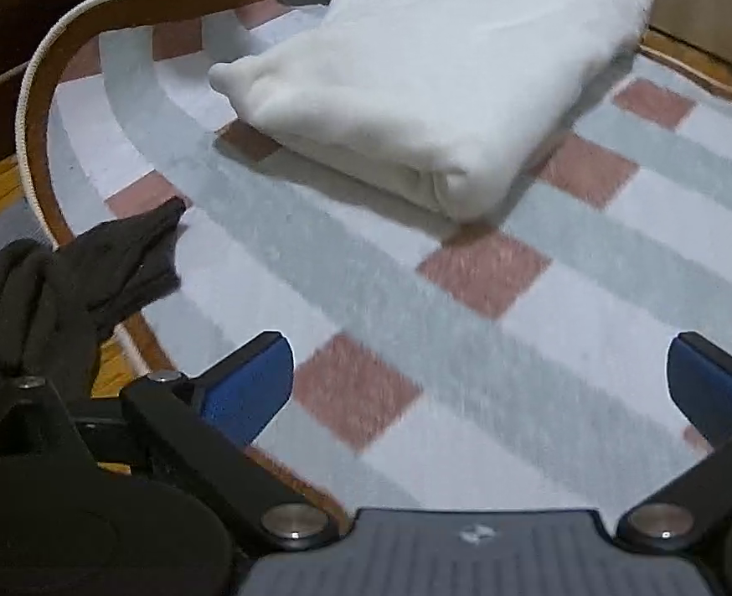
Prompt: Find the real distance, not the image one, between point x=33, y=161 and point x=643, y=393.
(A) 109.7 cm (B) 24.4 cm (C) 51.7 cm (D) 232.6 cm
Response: C

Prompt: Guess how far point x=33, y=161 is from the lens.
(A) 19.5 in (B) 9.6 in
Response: A

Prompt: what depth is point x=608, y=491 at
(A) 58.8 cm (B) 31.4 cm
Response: B

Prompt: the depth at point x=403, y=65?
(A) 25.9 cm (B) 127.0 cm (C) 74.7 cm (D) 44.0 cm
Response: D

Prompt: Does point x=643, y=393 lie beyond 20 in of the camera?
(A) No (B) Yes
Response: A

